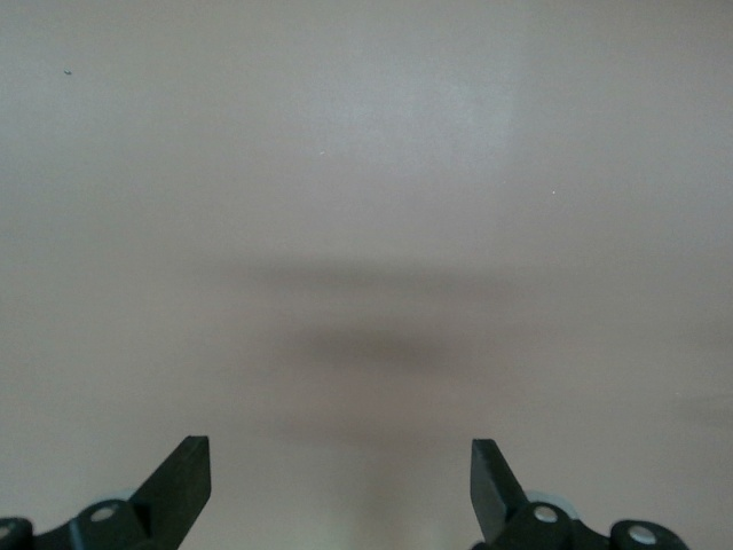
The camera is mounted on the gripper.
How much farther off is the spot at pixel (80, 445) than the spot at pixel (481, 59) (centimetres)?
In this image, the spot at pixel (80, 445) is behind the spot at pixel (481, 59) by roughly 14.0 centimeters.
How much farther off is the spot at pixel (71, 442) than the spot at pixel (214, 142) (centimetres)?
In this image, the spot at pixel (71, 442) is behind the spot at pixel (214, 142) by roughly 10.2 centimeters.
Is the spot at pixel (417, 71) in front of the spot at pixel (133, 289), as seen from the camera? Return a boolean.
true
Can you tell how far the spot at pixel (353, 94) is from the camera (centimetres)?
The spot at pixel (353, 94) is at a depth of 50.1 centimeters.
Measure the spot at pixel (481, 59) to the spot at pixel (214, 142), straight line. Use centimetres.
As the crow flies, the spot at pixel (481, 59) to the spot at pixel (214, 142) is 31.9 centimeters.
